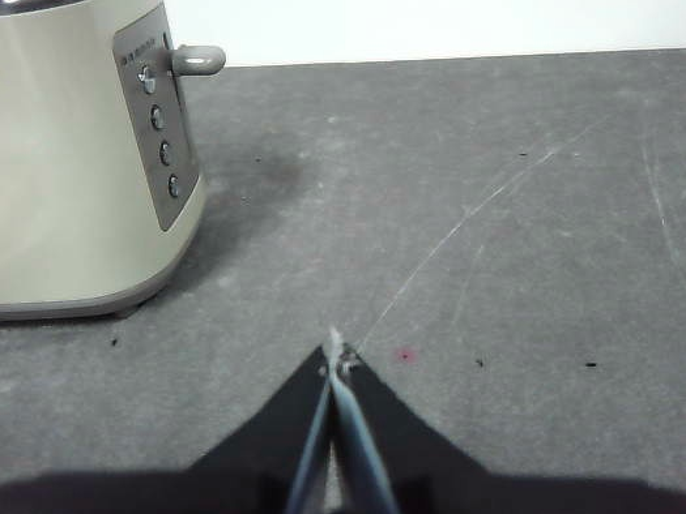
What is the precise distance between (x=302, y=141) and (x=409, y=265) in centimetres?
22.1

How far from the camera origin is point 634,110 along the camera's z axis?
0.551 m

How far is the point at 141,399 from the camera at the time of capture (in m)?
0.288

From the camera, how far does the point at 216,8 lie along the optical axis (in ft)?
2.341

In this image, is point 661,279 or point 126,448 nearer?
point 126,448

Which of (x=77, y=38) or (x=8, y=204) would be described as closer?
(x=77, y=38)

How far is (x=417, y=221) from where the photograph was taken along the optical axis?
0.415 metres

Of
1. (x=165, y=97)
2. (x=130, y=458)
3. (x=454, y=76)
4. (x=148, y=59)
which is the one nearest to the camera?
(x=130, y=458)

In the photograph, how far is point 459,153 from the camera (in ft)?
1.652

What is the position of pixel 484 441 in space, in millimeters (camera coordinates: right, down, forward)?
(61, 81, 260)

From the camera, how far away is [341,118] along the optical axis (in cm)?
58.7

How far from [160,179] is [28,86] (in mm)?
86

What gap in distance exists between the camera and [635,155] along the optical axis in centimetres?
47.7

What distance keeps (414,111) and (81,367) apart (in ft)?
1.325

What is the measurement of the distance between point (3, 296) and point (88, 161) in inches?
3.83

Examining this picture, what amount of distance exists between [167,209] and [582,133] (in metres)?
0.366

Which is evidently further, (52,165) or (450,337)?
(450,337)

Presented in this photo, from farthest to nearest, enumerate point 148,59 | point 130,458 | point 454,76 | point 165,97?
point 454,76 > point 165,97 > point 148,59 > point 130,458

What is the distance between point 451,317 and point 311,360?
219 mm

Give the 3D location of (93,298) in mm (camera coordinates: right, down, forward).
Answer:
(-137, 23, 323)

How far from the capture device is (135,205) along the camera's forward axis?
1.021 ft

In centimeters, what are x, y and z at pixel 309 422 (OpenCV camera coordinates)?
(-0.5, 2.6, 9.3)

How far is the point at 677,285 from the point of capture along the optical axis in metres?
0.340
